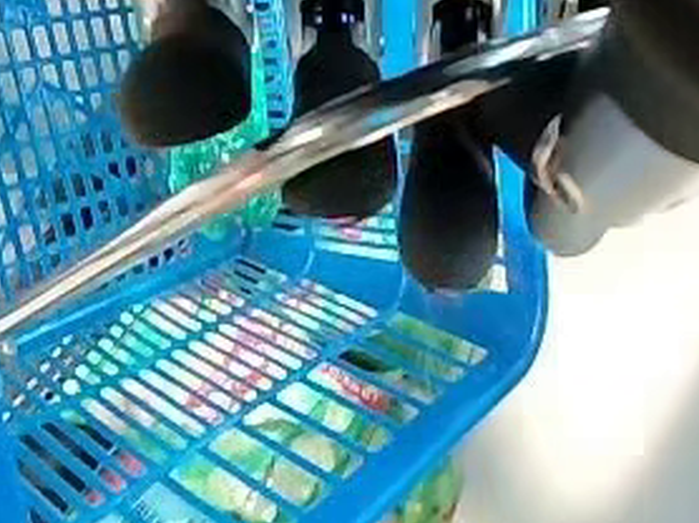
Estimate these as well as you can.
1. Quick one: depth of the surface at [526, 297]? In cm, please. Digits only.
36.1
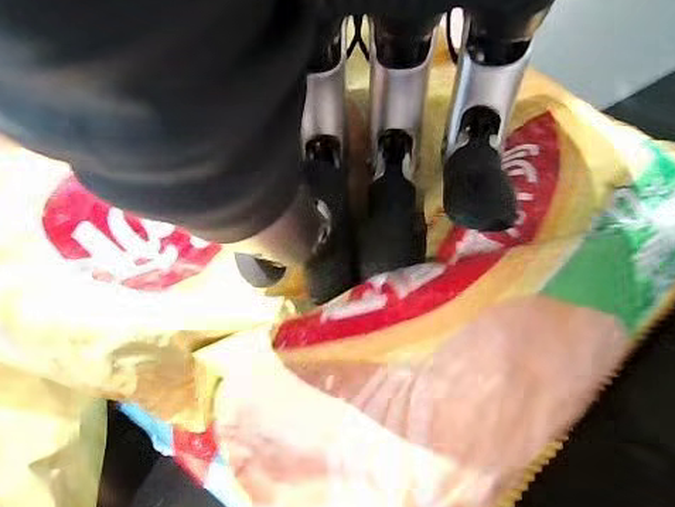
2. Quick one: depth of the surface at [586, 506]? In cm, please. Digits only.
11.6
